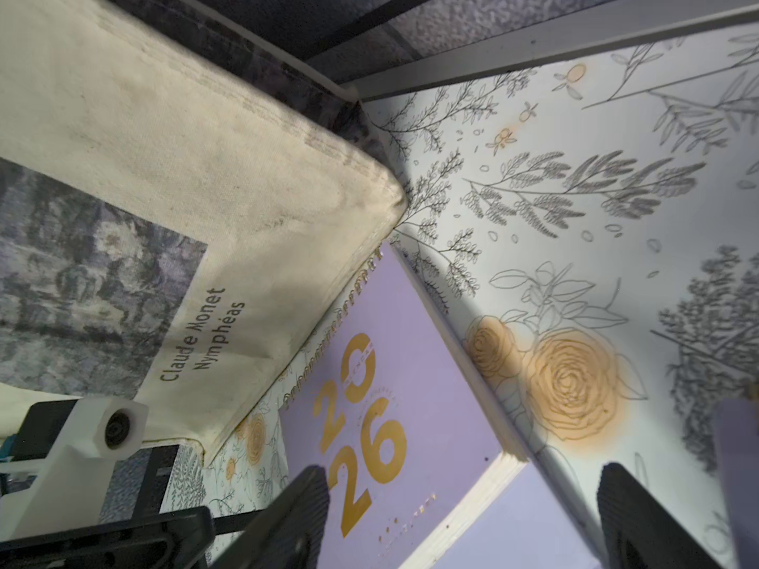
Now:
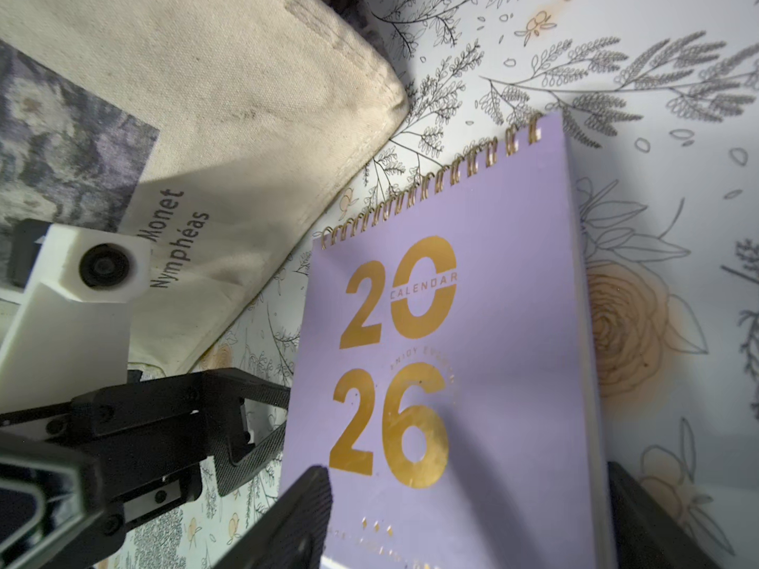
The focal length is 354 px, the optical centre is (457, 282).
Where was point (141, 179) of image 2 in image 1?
[192, 283]
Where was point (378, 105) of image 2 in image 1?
[382, 201]
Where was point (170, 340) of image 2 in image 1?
[208, 414]
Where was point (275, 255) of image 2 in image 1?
[301, 330]
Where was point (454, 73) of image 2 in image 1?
[442, 175]
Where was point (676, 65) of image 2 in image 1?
[604, 174]
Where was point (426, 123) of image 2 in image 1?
[423, 216]
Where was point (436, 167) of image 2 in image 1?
[433, 252]
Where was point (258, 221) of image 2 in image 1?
[286, 304]
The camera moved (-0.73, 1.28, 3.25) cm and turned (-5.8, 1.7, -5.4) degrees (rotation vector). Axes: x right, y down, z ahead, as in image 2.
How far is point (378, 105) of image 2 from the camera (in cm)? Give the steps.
Match in image 1: (382, 201)
Lens distortion: small, but non-square pixels can throw off triangulation
Depth by eye ≈ 19.3 cm
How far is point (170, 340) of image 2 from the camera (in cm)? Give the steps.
Match in image 1: (208, 414)
Lens distortion: small, but non-square pixels can throw off triangulation
Depth by eye ≈ 29.5 cm
